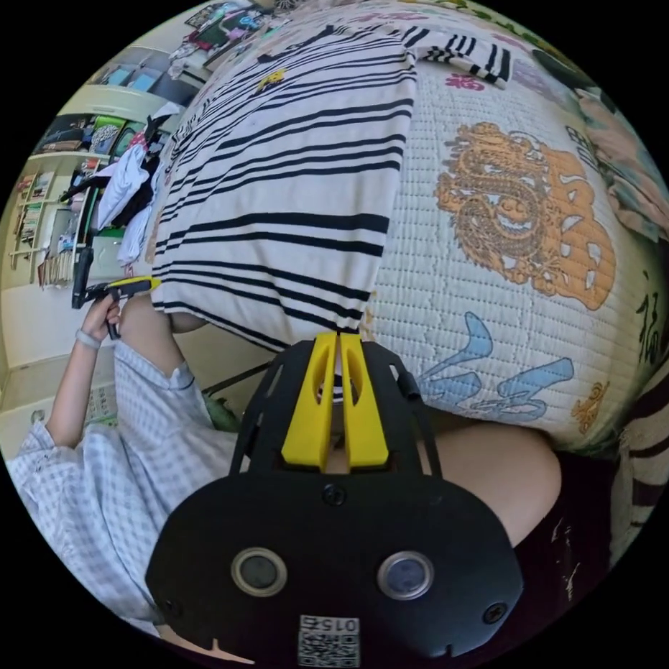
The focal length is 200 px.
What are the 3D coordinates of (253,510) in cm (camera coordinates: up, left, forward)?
(-4.6, 2.2, 3.9)

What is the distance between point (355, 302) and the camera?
22.4 centimetres

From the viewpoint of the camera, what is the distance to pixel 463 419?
0.232 m

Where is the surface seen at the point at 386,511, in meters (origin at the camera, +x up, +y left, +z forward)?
(-0.045, -0.013, 0.039)

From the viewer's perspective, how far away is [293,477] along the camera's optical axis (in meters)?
0.047

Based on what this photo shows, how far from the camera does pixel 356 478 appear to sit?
0.047 m

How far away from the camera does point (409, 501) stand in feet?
0.133

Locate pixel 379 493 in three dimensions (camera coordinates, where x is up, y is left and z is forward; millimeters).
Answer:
(-42, -12, 43)

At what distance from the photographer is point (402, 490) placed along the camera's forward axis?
4.3 cm

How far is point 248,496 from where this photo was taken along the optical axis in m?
0.042

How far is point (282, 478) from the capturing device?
0.047m

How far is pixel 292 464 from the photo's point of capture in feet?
0.189
